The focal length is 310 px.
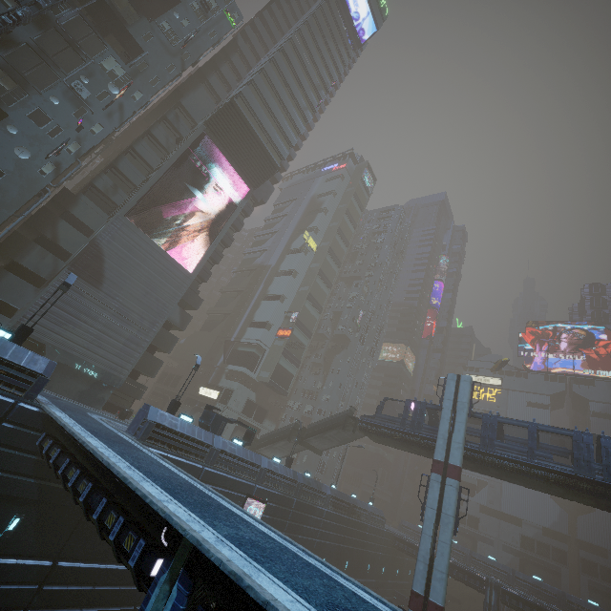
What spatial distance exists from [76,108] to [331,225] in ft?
158

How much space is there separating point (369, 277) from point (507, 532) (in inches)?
2582

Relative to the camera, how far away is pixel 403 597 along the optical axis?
1789 inches

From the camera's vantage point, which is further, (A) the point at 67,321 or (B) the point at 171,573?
(A) the point at 67,321

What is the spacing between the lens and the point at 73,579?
52.0 feet

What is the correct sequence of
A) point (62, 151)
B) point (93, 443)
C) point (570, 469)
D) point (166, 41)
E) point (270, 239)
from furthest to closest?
point (270, 239) → point (166, 41) → point (62, 151) → point (570, 469) → point (93, 443)

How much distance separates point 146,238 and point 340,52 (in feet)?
155

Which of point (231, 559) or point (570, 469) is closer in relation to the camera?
point (231, 559)

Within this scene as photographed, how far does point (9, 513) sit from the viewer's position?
14.2 m

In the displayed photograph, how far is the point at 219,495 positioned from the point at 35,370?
11.2m

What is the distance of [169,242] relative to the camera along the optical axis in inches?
2016

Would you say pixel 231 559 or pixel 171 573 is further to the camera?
pixel 171 573

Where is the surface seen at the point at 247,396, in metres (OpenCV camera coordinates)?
(-9.41, 14.86, 49.78)

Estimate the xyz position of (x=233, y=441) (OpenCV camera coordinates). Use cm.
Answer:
(-618, 1167, 2620)

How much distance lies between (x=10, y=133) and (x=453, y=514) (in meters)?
44.7

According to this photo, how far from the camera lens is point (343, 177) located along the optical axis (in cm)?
7350

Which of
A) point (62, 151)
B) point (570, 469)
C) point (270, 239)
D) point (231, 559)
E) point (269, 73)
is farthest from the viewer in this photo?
point (270, 239)

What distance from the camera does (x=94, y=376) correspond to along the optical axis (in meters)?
26.2

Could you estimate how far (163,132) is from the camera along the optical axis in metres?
34.0

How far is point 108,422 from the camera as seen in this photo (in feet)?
68.5

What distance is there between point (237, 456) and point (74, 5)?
41.1 m

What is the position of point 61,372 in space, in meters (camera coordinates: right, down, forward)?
(-19.66, 5.43, 24.62)

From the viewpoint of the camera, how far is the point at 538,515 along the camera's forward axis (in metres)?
67.9
